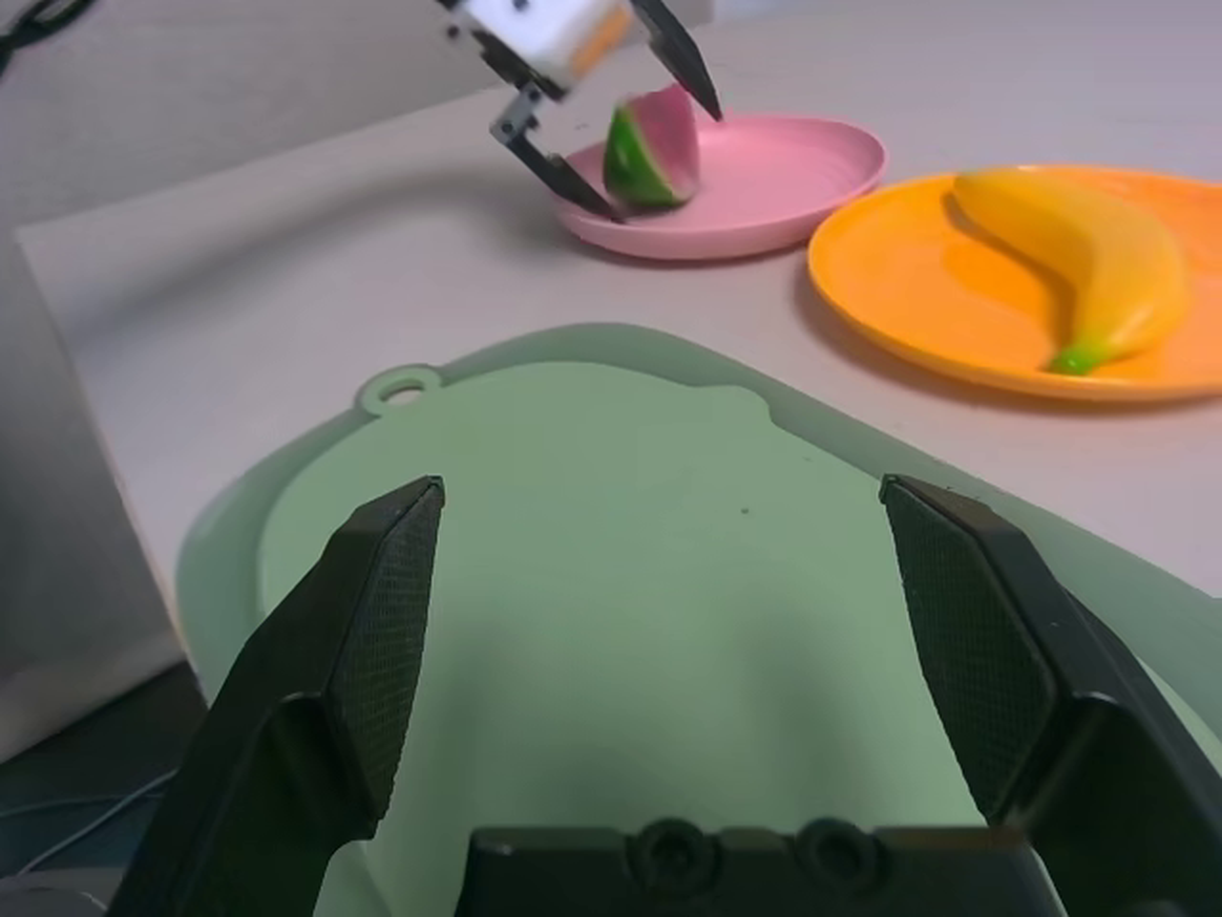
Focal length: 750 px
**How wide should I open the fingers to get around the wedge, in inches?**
2.2

